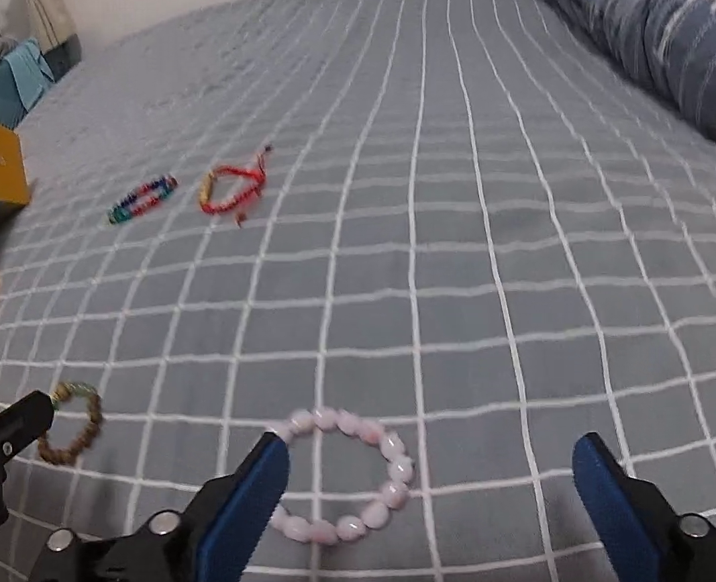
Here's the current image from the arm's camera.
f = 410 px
> Report the depth value at the surface at x=684, y=264. Answer in inches. Answer in a sentence.
Its depth is about 8.3 in.
> Say how far the surface at x=643, y=68 is from the surface at x=684, y=264. Answer in inches. Tell me briefly.
Straight line: 16.8 in.
> Need to know the nearer one: the surface at x=339, y=156 or the surface at x=345, y=48. Answer in a sentence.
The surface at x=339, y=156 is closest.
> If you measured from the camera, would the surface at x=419, y=563 or the surface at x=643, y=68 be closer? Tell me briefly.
Looks like the surface at x=419, y=563.
> please estimate depth for the surface at x=235, y=115
Answer in inches. Answer in a sentence.
I'd estimate 18.9 in.
> Along the viewing direction, how far away is the surface at x=547, y=487? Answer in inches. Tell me briefly.
5.9 in or so.
> What distance is there between the surface at x=547, y=487 and the surface at x=345, y=48? Answer in inches. Tell me briefly.
roughly 28.0 in
